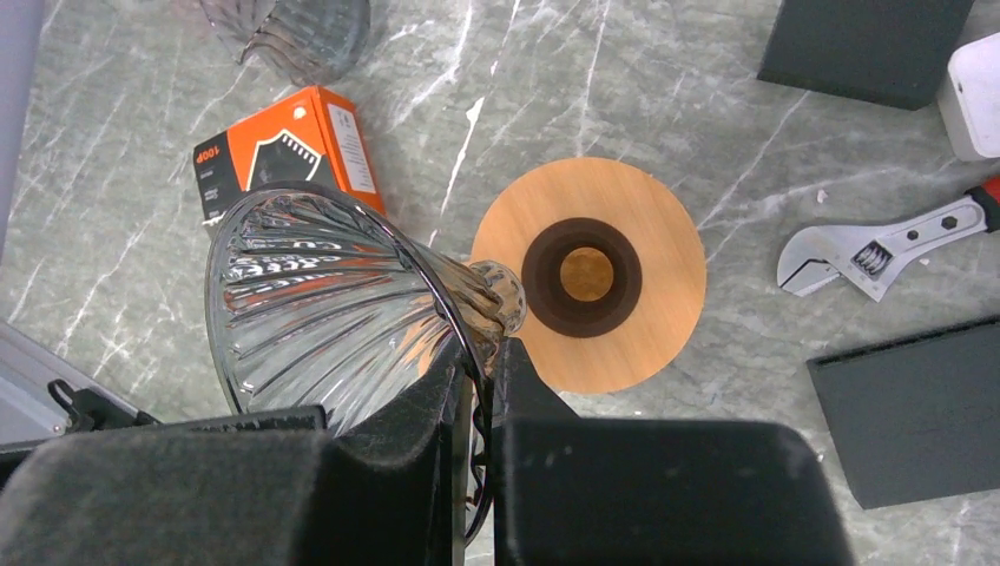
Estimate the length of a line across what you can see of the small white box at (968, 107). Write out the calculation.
Actual span: about 6.8 cm
Edges: (968, 44), (968, 160)
Apparent span = 160 - 44 = 116 px
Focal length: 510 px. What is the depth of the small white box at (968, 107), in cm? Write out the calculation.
Distance from the camera = focal length * actual span / apparent span = 510 * 6.8 / 116 = 29.9 cm
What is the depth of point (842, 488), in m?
0.363
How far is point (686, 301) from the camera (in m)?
0.246
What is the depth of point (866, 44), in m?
0.312
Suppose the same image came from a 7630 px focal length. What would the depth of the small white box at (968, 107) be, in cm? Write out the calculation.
Distance from the camera = focal length * actual span / apparent span = 7630 * 6.8 / 116 = 447.3 cm
